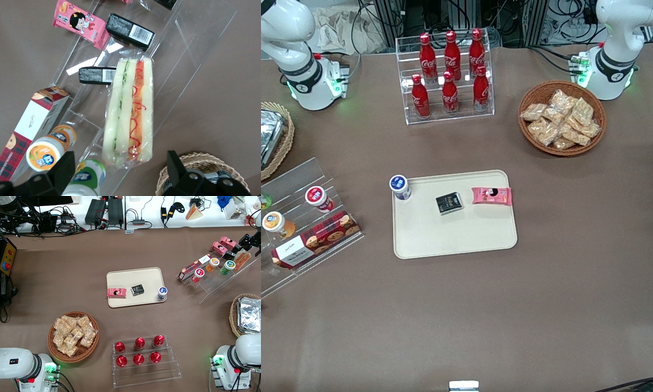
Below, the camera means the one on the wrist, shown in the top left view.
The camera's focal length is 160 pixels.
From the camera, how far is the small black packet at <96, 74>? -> 25.0 centimeters or so.
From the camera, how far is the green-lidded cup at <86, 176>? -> 22.1 centimeters or so.
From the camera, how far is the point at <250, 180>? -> 42.8 centimeters or so.
